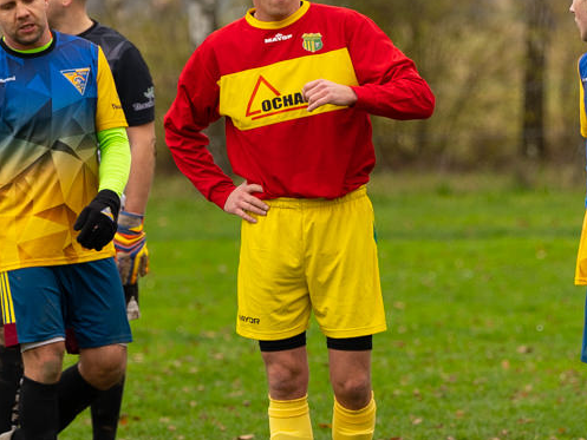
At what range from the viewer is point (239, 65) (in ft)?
35.3

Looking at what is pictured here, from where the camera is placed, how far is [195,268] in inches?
1160

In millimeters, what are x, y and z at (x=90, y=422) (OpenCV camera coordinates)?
(-1349, 1350, 16857)

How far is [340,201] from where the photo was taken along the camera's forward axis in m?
10.6

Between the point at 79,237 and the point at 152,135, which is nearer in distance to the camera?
the point at 79,237

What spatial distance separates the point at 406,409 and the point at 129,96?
4720mm

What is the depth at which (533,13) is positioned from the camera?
1608 inches

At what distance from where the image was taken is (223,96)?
10868 mm

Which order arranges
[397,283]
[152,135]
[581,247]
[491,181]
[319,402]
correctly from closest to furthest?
[581,247]
[152,135]
[319,402]
[397,283]
[491,181]

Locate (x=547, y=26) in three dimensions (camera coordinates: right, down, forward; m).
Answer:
(4.07, -3.10, 40.87)

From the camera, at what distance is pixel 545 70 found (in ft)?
133

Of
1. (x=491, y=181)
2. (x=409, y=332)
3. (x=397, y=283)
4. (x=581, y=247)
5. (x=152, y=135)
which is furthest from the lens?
(x=491, y=181)

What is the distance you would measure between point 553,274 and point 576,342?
19.9ft

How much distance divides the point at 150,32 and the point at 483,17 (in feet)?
19.3

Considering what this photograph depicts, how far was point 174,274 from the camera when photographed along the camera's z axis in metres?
28.8

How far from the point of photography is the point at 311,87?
32.7 ft

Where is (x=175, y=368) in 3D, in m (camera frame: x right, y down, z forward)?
(-0.94, 1.18, 20.16)

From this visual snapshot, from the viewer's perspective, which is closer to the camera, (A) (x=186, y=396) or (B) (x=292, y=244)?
(B) (x=292, y=244)

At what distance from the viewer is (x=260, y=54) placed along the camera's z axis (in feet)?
35.1

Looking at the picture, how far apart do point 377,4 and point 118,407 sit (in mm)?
29991

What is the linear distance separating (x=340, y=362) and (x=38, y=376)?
149cm

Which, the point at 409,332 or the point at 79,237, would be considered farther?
the point at 409,332

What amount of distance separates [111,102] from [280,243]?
137 centimetres
